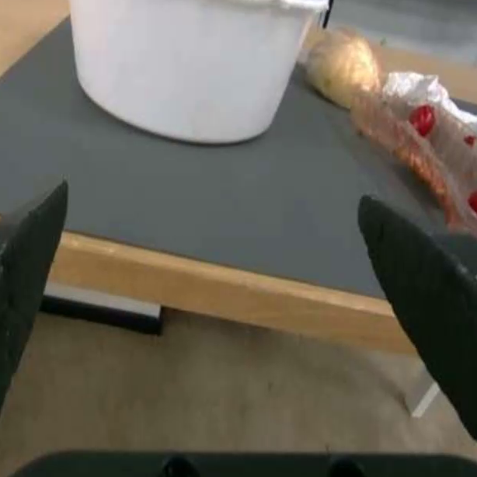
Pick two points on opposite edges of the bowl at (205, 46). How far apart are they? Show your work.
Physical size: about 18.4 cm
Endpoints: (70, 10), (293, 70)
Size in pixels = sqrt((293 - 70)^2 + (70 - 10)^2) = 231 px
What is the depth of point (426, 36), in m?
2.891
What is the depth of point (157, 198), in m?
0.248
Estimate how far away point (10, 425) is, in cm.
94.7
